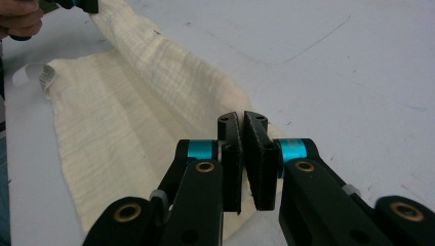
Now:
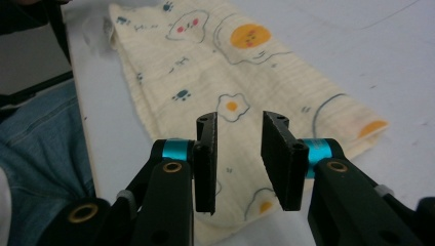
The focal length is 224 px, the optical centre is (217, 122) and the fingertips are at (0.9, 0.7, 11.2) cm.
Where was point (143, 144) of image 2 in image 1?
[66, 207]
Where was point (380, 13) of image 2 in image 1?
[299, 47]
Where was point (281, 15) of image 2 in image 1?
[213, 53]
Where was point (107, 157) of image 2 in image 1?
[26, 226]
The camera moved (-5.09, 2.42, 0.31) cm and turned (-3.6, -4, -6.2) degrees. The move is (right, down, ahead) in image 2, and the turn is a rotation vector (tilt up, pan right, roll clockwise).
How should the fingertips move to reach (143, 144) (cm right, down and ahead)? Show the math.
Match in image 1: (66, 207)
Lens distortion: small
Without the rotation = (66, 207) rotated by (3.6, 4, 6.2) degrees = (83, 173)
Disparity in x = 83 − 143 = -60 px
Pixels from centre = 83 − 217 = -134 px
Depth = (focal length × move right − pixels from centre × move ahead) / disparity = (224 × (-5.09) − (-134) × 0.31) / (-60) = (-1140.16 − (-41.54)) / (-60) = -1098.62 / (-60) = 18.3 cm
Right of the camera = (x − centre x) × depth / focal length = (143 − 217) × 18.3 / 224 = -6.0 cm
Down from the camera = (y − centre y) × depth / focal length = (144 − 122) × 18.3 / 224 = 1.8 cm
From the fingertips = (right, down, depth) − fingertips = (-6.0, 1.8, 18.3) − (0.9, 0.7, 11.2) = (-6.9, 1.1, 7.1) cm
Between the fingers? no
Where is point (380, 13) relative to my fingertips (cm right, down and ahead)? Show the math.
Match in image 1: (299, 47)
Lens distortion: small
Without the rotation = (299, 47) rotated by (3.6, 4, 6.2) degrees = (328, 39)
Disparity in x = 328 − 380 = -52 px
Pixels from centre = 328 − 217 = 111 px
Depth = (focal length × move right − pixels from centre × move ahead) / disparity = (224 × (-5.09) − 111 × 0.31) / (-52) = (-1140.16 − 34.41) / (-52) = -1174.57 / (-52) = 22.6 cm
Right of the camera ≈ 16.7 cm
Down from the camera ≈ -11.1 cm
From the fingertips = (right, down, depth) − fingertips = (16.7, -11.1, 22.6) − (0.9, 0.7, 11.2) = (15.8, -11.8, 11.4) cm
Between the fingers? no
